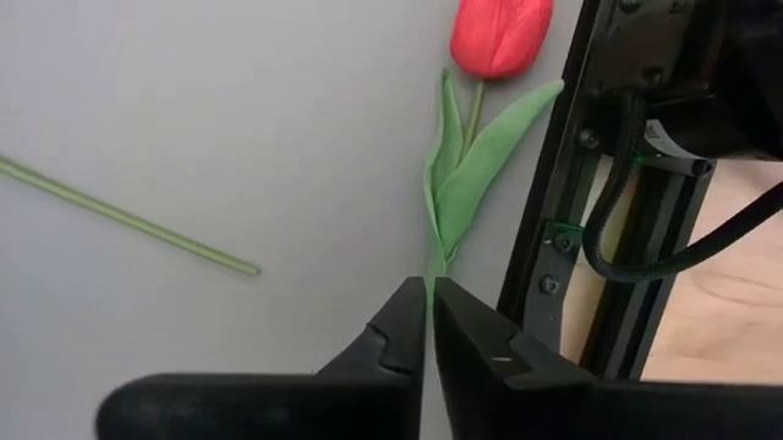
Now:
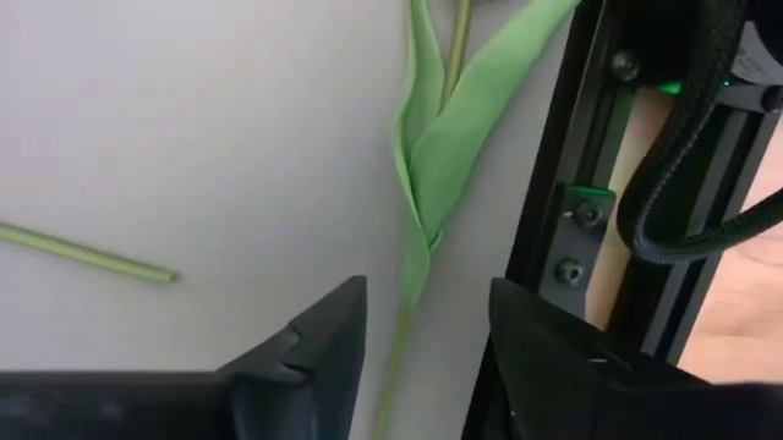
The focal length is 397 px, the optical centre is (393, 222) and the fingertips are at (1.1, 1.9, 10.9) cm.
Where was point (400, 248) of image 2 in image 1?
[425, 260]
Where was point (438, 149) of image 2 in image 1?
[456, 190]
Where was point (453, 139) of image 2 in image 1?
[466, 184]
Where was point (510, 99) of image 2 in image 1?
[508, 158]
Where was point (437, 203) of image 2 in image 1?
[453, 228]
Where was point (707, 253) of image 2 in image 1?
[662, 276]
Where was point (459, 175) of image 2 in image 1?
[469, 210]
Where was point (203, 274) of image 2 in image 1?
[280, 270]
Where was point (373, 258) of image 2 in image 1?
[406, 266]
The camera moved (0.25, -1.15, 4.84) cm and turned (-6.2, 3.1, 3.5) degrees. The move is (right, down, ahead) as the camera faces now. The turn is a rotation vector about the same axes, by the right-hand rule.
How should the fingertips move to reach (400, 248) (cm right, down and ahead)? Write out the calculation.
In image 1: (425, 260)
Lens distortion: small
With the camera's turn undone = (425, 260) rotated by (6.2, -3.1, -3.5) degrees = (404, 216)
Parallax in y = 216 - 248 = -32 px
Pixels from centre = 216 - 222 = -6 px
Depth = (focal length * move down - pixels from centre * move ahead) / parallax = (397 * (-1.15) - (-6) * 4.84) / (-32) = (-456.55 - (-29.04)) / (-32) = -427.51 / (-32) = 13.4 cm
Right of the camera = (x - centre x) * depth / focal length = (400 - 393) * 13.4 / 397 = 0.2 cm
Down from the camera = (y - centre y) * depth / focal length = (248 - 222) * 13.4 / 397 = 0.9 cm
From the fingertips = (right, down, depth) - fingertips = (0.2, 0.9, 13.4) - (1.1, 1.9, 10.9) = (-0.9, -1.0, 2.5) cm
Would the fingertips close on that exact spot? no
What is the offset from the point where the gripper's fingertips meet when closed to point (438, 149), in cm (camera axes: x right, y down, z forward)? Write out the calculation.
In image 1: (456, 190)
Lens distortion: small
With the camera's turn undone = (456, 190) rotated by (6.2, -3.1, -3.5) degrees = (432, 143)
Parallax in x = 432 - 438 = -6 px, too small to triangulate
Depth by eye ~ 11.9 cm
Right of the camera = (x - centre x) * depth / focal length = (438 - 393) * 11.9 / 397 = 1.3 cm
Down from the camera = (y - centre y) * depth / focal length = (149 - 222) * 11.9 / 397 = -2.2 cm
From the fingertips = (right, down, depth) - fingertips = (1.3, -2.2, 11.9) - (1.1, 1.9, 10.9) = (0.2, -4.1, 1.0) cm
Would the fingertips close on that exact spot? no
